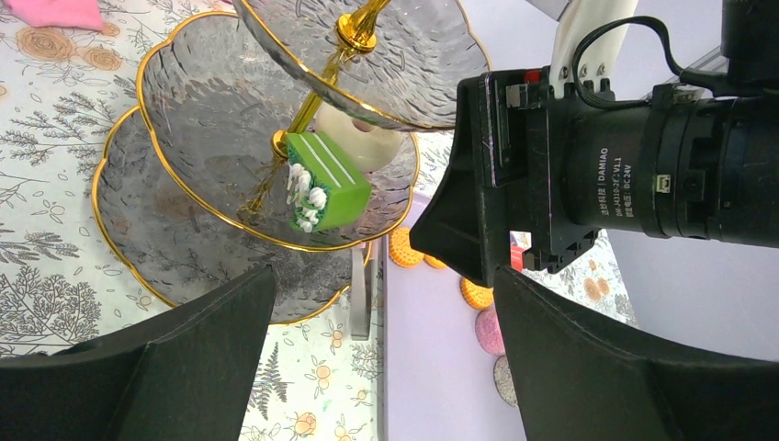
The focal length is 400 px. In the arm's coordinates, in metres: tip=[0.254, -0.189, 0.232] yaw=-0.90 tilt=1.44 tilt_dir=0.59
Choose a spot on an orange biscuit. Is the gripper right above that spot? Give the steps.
Orange biscuit: pixel (407, 261)
Going straight down, the gripper lands at: (240, 373)
Error right in the picture ≈ 0.155 m
Error up in the picture ≈ 0.134 m
Picture right, in the arm's axes = (cos(yaw), sin(yaw)) = (cos(-0.90), sin(-0.90)) = (0.622, -0.783)
Picture up, in the arm's axes = (-sin(yaw), cos(yaw)) = (0.783, 0.622)
Move = error right · picture right + error up · picture up = 0.155 · (0.622, -0.783) + 0.134 · (0.783, 0.622) = (0.201, -0.038) m
New position = tip + move = (0.254, -0.189) + (0.201, -0.038) = (0.455, -0.227) m
Length of the move = √(0.201² + (-0.038)²) = 0.205 m
Lined up (within 0.02 m)? 0.205 ≥ 0.02, so no
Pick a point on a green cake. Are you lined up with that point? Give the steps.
Green cake: pixel (328, 187)
Going straight down, the gripper lands at: (240, 373)
Error right in the picture ≈ -0.002 m
Error up in the picture ≈ 0.079 m
Picture right, in the arm's axes = (cos(yaw), sin(yaw)) = (cos(-0.90), sin(-0.90)) = (0.622, -0.783)
Picture up, in the arm's axes = (-sin(yaw), cos(yaw)) = (0.783, 0.622)
Move = error right · picture right + error up · picture up = -0.002 · (0.622, -0.783) + 0.079 · (0.783, 0.622) = (0.061, 0.051) m
New position = tip + move = (0.254, -0.189) + (0.061, 0.051) = (0.315, -0.138) m
Length of the move = √(0.061² + 0.051²) = 0.080 m
Lined up (within 0.02 m)? 0.080 ≥ 0.02, so no
